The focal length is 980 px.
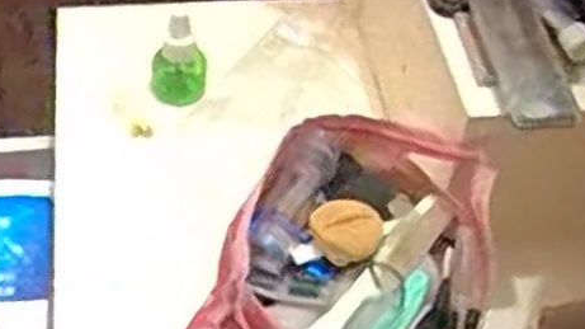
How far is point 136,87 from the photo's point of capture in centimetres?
77.8

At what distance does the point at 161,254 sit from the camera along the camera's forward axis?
2.477 feet

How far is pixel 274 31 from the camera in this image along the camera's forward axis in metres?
0.853

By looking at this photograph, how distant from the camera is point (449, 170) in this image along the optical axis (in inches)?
23.52

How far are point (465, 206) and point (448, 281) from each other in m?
0.051

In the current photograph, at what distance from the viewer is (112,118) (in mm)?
753

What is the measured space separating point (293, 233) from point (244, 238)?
0.040m

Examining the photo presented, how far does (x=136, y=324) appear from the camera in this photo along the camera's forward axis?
0.769 meters

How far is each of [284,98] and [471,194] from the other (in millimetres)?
251

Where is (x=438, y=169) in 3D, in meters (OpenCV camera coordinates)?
(0.086, 0.003, 0.600)

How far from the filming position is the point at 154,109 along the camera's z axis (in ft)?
2.496

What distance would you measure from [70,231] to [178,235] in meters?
0.103

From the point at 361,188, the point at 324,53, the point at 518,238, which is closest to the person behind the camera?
the point at 361,188

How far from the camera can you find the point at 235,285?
535 mm

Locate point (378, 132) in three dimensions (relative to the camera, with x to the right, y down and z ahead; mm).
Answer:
(52, -19, 612)

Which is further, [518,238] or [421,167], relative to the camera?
[518,238]

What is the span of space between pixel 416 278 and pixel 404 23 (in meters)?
0.231

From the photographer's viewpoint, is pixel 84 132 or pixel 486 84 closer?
pixel 486 84

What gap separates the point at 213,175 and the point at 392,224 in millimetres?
180

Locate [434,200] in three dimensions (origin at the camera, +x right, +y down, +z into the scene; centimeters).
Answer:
(8.3, 2.1, 59.6)

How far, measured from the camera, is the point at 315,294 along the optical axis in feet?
1.798

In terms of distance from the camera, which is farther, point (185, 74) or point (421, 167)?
point (185, 74)

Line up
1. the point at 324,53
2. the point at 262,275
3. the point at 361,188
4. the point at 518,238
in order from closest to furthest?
the point at 262,275 < the point at 361,188 < the point at 518,238 < the point at 324,53
